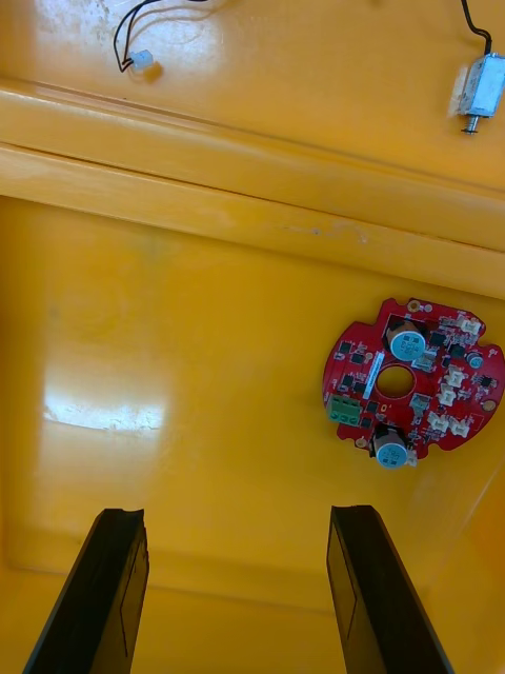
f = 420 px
So is the circuit board @ (413,381) further from the camera than 10 inches, would you say? Yes or no? no
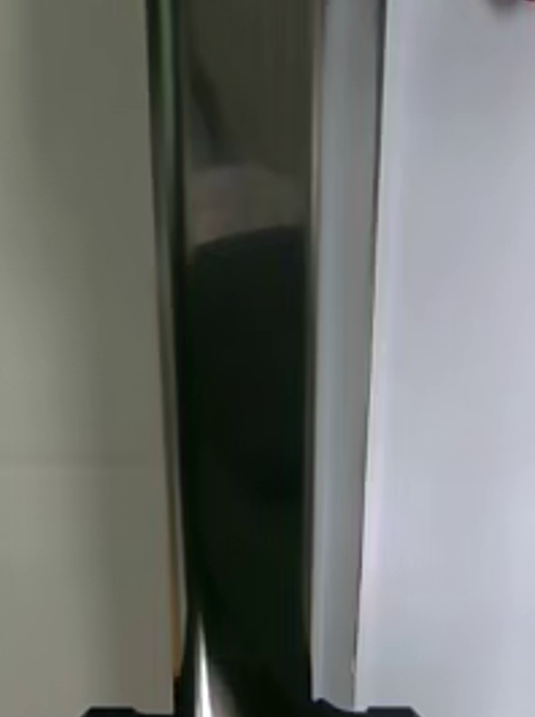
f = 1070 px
So is the point at (455,380) further from the camera than 2.5 inches, would you say? Yes or no? yes
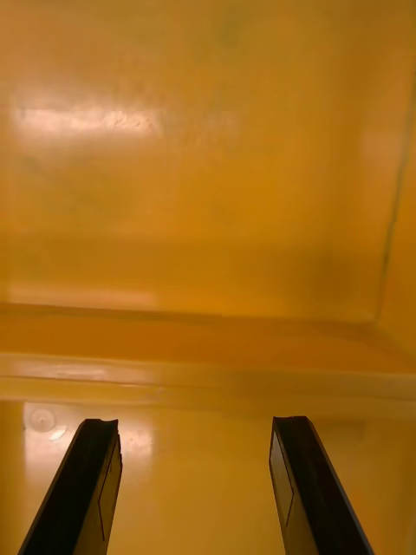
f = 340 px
So is the bare orange bin floor @ (209,156) further from the camera than 20 inches, would you say? Yes or no? no
